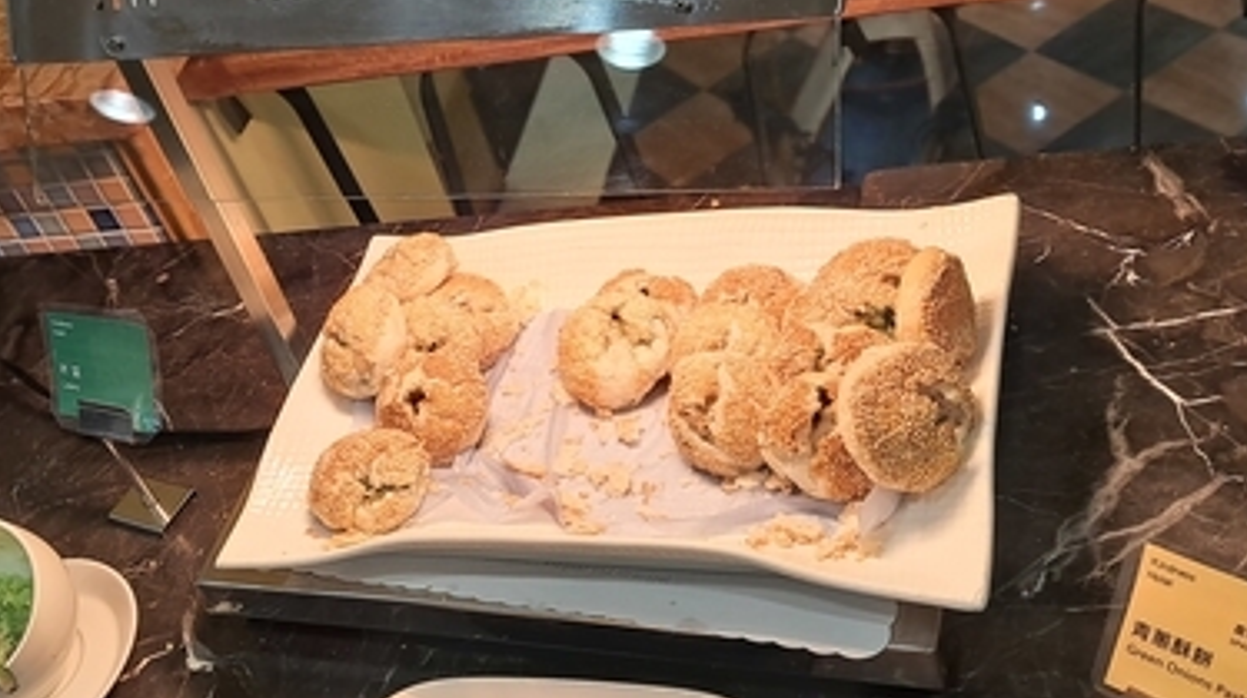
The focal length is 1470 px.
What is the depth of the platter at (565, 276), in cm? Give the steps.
Edges: (287, 389), (996, 429)
True span: about 40.2 cm
Apparent span = sqrt((996 - 287)^2 + (429 - 389)^2) = 710 px
Distance from the camera = focal length * true span / apparent span = 1470 * 40.2 / 710 = 83.2 cm
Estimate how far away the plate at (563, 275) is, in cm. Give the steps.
Edges: (285, 396), (996, 436)
True span: about 40.3 cm
Apparent span = sqrt((996 - 285)^2 + (436 - 396)^2) = 712 px
Distance from the camera = focal length * true span / apparent span = 1470 * 40.3 / 712 = 83.2 cm
